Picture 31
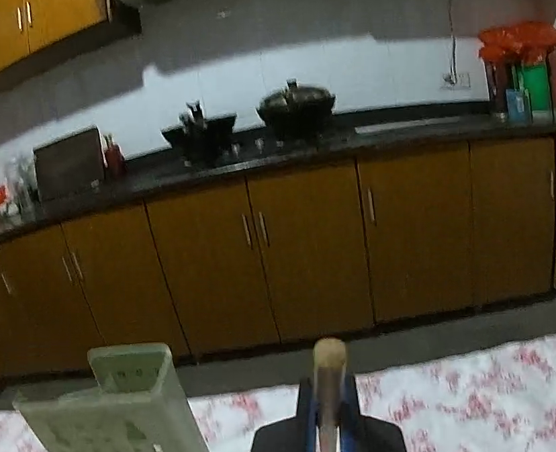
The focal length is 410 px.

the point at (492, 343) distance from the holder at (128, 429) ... 1.46 m.
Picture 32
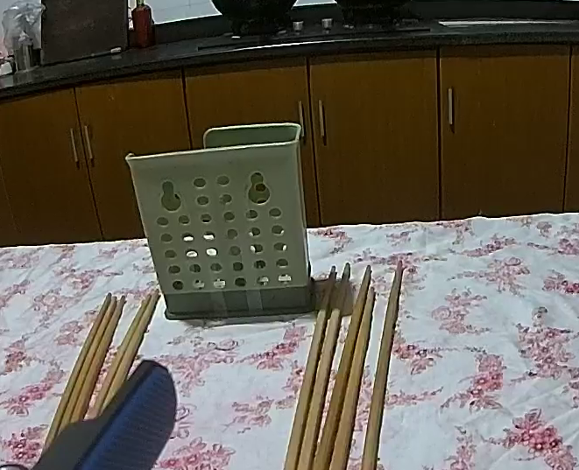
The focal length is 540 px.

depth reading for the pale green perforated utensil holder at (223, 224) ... 0.42 m.
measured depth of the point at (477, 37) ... 1.43 m.
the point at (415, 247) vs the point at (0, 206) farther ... The point at (0, 206).
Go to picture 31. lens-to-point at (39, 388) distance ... 1.68 m.
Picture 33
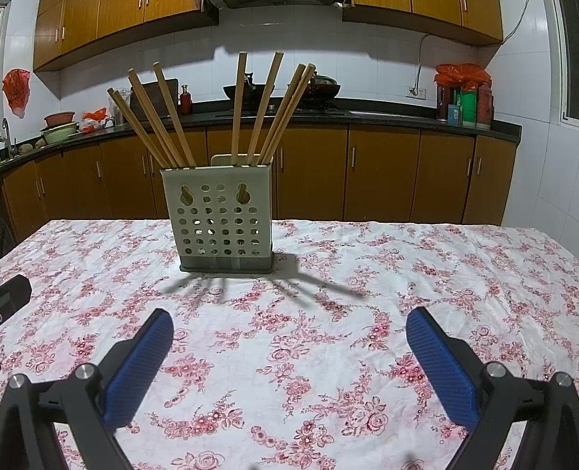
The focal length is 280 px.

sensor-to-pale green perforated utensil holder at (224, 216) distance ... 0.34 m.
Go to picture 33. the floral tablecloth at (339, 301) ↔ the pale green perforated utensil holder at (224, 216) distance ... 0.17 m.
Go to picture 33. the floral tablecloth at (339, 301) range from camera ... 0.32 m.
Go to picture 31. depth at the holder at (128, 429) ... 0.25 m.
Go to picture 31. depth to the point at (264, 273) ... 1.51 m.
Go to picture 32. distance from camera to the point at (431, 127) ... 1.55 m.
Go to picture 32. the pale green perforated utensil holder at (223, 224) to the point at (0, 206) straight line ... 1.74 m.
